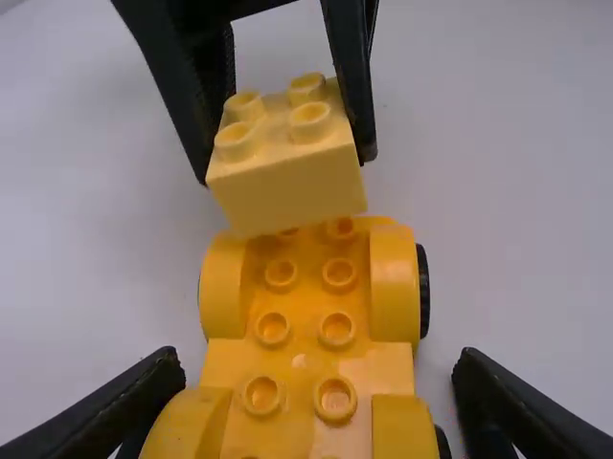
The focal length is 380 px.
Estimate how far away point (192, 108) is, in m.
0.088
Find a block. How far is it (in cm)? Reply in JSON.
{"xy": [286, 186], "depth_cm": 8.2}
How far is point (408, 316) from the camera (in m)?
0.083
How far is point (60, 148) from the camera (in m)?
0.202
